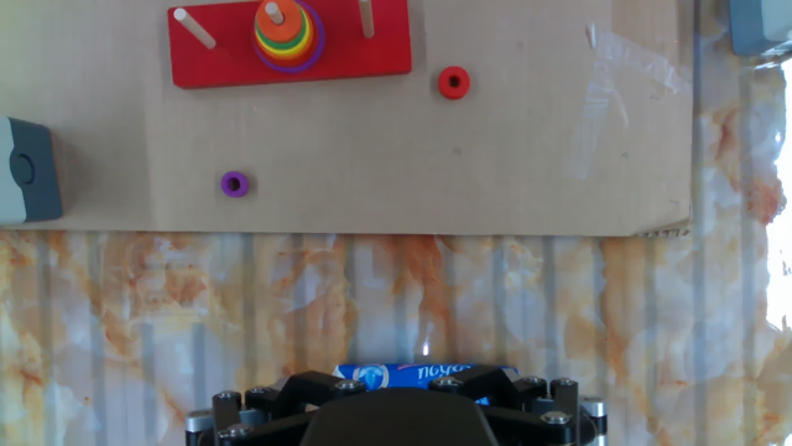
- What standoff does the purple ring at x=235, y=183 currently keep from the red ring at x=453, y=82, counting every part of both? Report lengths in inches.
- About 6.4 inches.
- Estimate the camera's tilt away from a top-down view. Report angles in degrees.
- About 3 degrees.
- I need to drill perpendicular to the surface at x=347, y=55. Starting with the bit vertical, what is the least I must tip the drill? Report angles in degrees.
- About 1 degree.
